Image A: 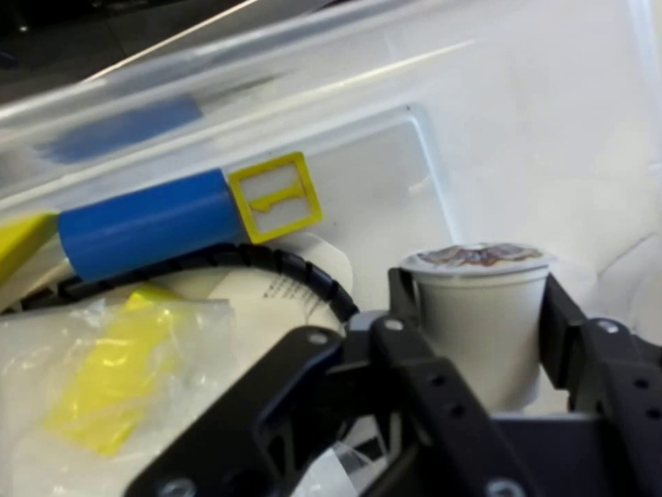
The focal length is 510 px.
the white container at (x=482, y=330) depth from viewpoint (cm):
13.6
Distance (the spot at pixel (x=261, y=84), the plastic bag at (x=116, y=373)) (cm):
14.0
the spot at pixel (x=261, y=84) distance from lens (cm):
23.1
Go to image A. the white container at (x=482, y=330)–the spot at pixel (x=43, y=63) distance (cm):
114.3
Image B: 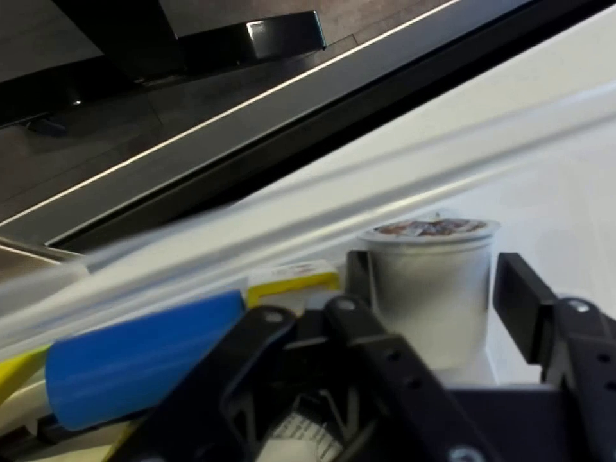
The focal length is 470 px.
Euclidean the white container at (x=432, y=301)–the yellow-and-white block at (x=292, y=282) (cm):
4.7
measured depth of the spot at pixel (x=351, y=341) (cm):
10.2
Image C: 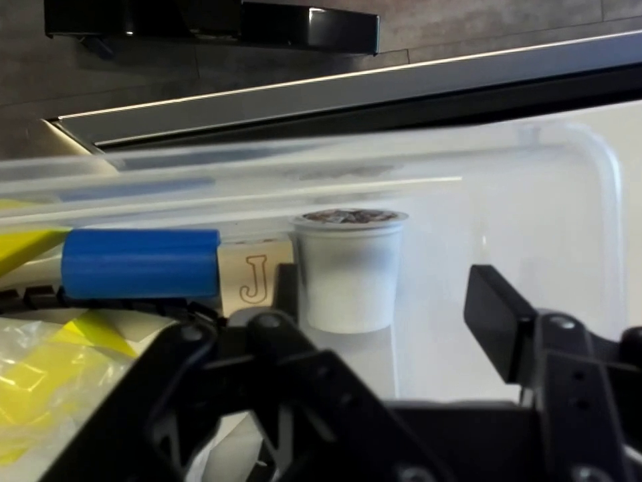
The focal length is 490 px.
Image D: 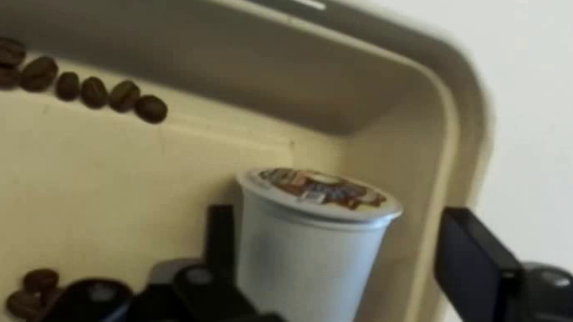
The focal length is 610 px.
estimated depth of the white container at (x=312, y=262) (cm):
18.9
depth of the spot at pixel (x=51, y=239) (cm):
18.2
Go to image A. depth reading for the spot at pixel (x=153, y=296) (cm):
22.7
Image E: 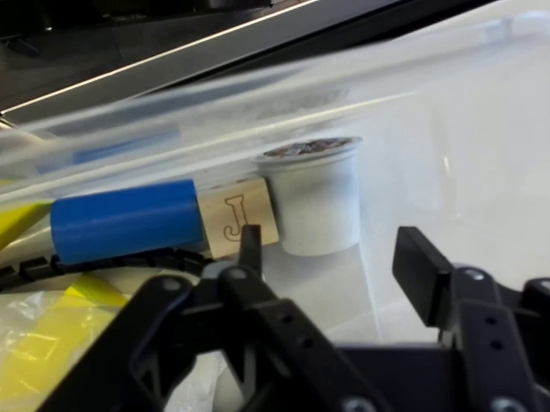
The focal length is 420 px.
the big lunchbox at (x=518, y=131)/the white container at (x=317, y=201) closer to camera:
white container
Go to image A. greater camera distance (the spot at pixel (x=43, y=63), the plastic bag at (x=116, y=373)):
spot at pixel (x=43, y=63)
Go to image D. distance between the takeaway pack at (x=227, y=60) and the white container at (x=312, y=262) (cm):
6.6
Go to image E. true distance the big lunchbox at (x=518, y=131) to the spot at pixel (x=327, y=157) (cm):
12.6
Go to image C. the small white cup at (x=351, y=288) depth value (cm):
21.3
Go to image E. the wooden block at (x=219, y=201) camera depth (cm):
18.7
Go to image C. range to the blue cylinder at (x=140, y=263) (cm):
19.7
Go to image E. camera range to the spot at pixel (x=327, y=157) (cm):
19.7
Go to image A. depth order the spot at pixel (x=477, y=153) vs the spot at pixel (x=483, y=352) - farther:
spot at pixel (x=477, y=153)
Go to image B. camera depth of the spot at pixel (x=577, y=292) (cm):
20.7
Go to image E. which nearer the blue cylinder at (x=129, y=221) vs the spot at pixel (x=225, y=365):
blue cylinder at (x=129, y=221)
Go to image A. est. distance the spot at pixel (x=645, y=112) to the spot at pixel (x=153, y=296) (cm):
27.2
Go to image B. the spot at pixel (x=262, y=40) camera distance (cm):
97.1
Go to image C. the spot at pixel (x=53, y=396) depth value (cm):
21.2
